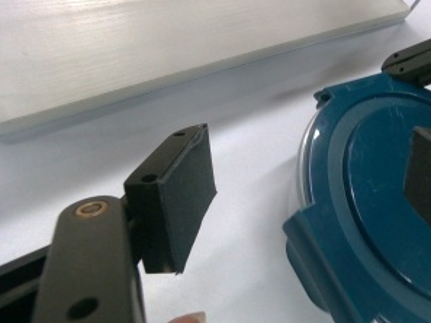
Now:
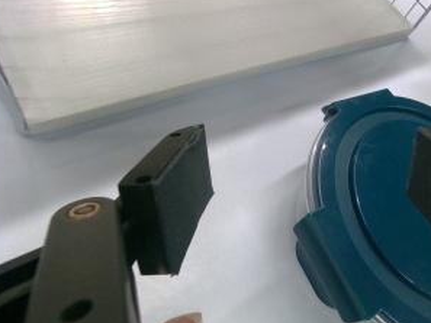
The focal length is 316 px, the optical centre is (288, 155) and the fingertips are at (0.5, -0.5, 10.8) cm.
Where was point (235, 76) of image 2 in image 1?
[221, 64]
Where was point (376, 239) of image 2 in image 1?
[372, 236]
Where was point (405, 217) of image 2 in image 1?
[404, 211]
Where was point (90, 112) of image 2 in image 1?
[55, 110]
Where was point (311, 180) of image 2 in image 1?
[301, 174]
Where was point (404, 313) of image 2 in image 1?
[402, 317]
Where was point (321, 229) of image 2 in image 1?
[312, 228]
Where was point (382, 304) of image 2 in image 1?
[379, 309]
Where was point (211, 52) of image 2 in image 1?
[193, 40]
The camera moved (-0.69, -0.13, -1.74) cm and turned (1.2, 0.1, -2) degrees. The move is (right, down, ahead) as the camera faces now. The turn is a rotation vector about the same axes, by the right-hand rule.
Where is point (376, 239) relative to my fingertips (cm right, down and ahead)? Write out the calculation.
In image 1: (372, 236)
Lens distortion: small
Corrected for the turn = (372, 236) rotated by (-1.2, -0.1, 2) degrees = (369, 246)
Shift in x = 369 − 376 = -7 px, too small to triangulate
Estimated depth ≈ 14.7 cm
Right of the camera = (x − centre x) × depth ÷ focal length = (376 − 288) × 14.7 ÷ 316 = 4.1 cm
Down from the camera = (y − centre y) × depth ÷ focal length = (239 − 155) × 14.7 ÷ 316 = 3.9 cm
From the fingertips = (right, down, depth) − fingertips = (4.1, 3.9, 14.7) − (0.5, -0.5, 10.8) = (3.6, 4.4, 3.9) cm
Would closing now pinch that exact spot? no
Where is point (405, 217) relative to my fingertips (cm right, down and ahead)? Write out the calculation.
In image 1: (404, 211)
Lens distortion: small
Corrected for the turn = (404, 211) rotated by (-1.2, -0.1, 2) degrees = (402, 222)
Shift in y = 222 − 217 = 5 px, too small to triangulate
Estimated depth ≈ 16.0 cm
Right of the camera = (x − centre x) × depth ÷ focal length = (405 − 288) × 16.0 ÷ 316 = 5.9 cm
Down from the camera = (y − centre y) × depth ÷ focal length = (217 − 155) × 16.0 ÷ 316 = 3.1 cm
From the fingertips = (right, down, depth) − fingertips = (5.9, 3.1, 16.0) − (0.5, -0.5, 10.8) = (5.4, 3.6, 5.2) cm
Would closing now pinch that exact spot? no
